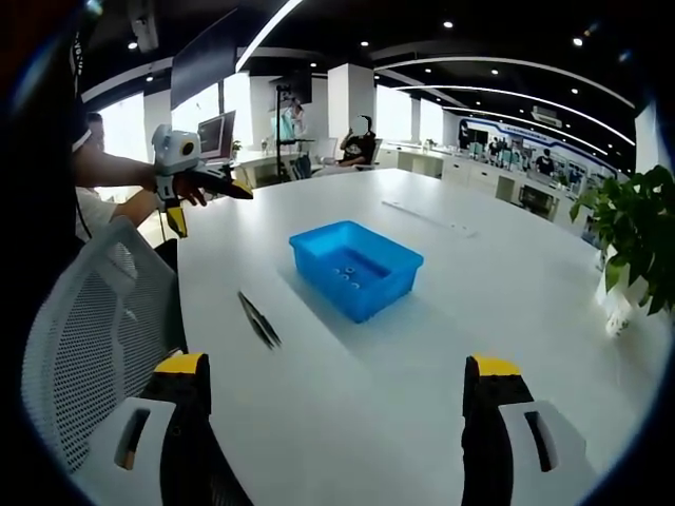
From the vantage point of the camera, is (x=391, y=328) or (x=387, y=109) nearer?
(x=391, y=328)

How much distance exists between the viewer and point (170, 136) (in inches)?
9.10

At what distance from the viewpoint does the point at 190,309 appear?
0.264 metres

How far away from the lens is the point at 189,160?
27.2 centimetres

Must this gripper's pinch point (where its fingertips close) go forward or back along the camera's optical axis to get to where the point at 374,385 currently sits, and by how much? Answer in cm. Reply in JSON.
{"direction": "forward", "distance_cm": 6.1}

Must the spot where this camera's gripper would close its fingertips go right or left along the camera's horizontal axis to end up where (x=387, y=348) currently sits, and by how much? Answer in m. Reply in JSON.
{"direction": "right", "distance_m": 0.047}

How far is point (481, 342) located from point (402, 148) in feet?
11.689

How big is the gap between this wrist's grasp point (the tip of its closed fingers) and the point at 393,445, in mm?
101

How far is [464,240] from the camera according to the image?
44.5cm

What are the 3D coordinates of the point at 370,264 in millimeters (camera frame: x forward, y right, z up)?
(359, 49, -10)

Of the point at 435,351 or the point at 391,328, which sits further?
the point at 391,328

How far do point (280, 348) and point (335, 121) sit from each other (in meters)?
4.624

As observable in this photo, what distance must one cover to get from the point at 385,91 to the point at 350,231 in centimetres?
524.3

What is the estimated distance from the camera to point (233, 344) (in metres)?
0.223

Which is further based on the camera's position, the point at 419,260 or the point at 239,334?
the point at 419,260

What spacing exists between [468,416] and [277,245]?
415 millimetres

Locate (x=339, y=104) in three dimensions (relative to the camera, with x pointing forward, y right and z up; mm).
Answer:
(3674, -23, 3039)

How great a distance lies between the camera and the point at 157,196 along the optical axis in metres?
0.256

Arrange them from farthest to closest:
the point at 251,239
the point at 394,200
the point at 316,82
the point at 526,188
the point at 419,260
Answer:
1. the point at 316,82
2. the point at 526,188
3. the point at 394,200
4. the point at 251,239
5. the point at 419,260

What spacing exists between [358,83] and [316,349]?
189.32 inches

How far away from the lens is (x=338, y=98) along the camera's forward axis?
142.22 inches

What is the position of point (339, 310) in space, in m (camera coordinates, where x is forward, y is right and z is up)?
(0.276, -0.001, -0.066)

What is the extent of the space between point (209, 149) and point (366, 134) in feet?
6.580

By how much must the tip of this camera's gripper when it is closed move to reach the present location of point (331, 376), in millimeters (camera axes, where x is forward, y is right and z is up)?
(70, -12, -54)

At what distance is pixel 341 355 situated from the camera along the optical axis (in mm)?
218

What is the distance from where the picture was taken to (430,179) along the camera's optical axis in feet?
3.368

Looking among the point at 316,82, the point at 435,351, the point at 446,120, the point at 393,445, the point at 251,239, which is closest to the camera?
the point at 393,445
